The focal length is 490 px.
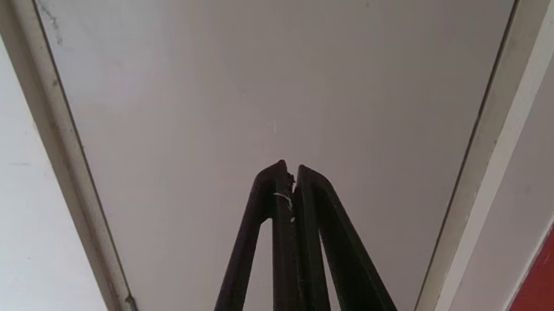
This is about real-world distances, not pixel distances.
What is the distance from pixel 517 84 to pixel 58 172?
0.576m

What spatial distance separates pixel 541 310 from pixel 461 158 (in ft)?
0.790

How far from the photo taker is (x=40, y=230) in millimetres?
696

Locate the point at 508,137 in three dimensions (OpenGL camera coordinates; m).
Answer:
(0.273, 0.020, -0.593)

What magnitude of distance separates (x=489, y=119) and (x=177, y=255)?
0.487 metres

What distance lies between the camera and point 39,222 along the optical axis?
0.685m

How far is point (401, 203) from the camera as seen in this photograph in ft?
2.246

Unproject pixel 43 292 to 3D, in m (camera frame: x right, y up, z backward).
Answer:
(-0.399, -0.234, -0.789)

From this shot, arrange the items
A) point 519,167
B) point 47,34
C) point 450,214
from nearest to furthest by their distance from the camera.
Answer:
point 47,34 → point 519,167 → point 450,214

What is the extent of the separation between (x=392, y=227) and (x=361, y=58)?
10.84 inches

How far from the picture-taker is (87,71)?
0.569m

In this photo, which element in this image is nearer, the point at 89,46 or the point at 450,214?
the point at 89,46

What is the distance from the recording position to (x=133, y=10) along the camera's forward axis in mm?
526

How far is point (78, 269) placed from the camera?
750mm

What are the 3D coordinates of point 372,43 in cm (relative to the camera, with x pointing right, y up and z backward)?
(10.3, 12.0, -54.6)

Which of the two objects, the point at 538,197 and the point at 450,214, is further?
the point at 450,214

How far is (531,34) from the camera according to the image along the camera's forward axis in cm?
53.6

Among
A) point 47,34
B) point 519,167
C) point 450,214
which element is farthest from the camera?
point 450,214

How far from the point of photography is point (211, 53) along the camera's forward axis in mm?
554

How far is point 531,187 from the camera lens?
2.017 ft

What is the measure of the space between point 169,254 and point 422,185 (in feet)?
1.310

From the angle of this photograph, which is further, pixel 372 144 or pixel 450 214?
pixel 450 214

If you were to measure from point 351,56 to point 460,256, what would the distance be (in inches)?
14.22
